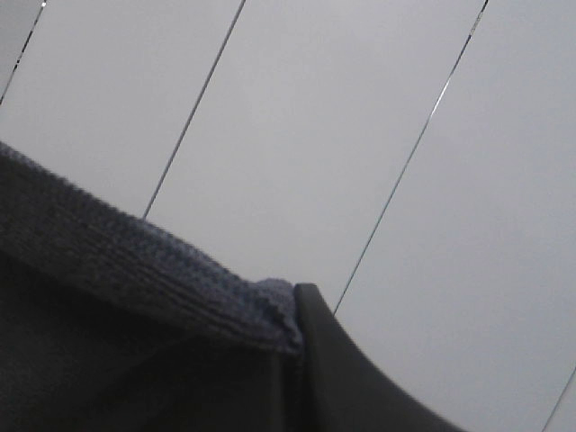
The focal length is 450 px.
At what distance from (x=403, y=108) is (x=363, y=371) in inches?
28.30

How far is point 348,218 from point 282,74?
0.269 metres

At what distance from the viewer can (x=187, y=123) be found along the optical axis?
0.781 metres

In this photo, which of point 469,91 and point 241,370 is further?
point 469,91

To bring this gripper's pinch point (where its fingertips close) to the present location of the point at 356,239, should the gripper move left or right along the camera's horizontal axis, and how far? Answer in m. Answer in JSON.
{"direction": "right", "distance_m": 0.118}

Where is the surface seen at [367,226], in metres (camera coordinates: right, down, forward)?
(0.136, 0.044, 0.768)

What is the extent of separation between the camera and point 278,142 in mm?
772

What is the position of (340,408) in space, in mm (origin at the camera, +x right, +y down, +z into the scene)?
(8, 30, 66)

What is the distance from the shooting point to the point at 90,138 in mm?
798

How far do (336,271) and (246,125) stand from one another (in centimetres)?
29.6

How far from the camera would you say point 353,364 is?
3.14 inches

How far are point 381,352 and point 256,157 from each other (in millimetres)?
401

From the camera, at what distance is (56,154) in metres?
0.804

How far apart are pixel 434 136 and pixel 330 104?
0.588 ft

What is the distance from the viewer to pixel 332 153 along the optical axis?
76.5 cm

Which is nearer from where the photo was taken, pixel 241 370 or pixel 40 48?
pixel 241 370

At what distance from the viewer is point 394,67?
743mm

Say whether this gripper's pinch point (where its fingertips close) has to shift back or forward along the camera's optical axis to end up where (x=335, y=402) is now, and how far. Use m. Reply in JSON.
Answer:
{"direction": "back", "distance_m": 0.053}

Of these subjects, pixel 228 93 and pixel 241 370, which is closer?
pixel 241 370

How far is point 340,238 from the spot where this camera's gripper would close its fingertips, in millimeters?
661

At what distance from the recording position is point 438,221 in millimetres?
761

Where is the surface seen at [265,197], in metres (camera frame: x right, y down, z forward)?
(-0.040, -0.005, 0.782)

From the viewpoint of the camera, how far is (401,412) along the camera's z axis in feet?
0.212

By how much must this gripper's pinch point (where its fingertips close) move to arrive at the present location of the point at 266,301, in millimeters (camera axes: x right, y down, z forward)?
(-5, -8, -16)

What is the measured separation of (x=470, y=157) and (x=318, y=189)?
0.839 ft
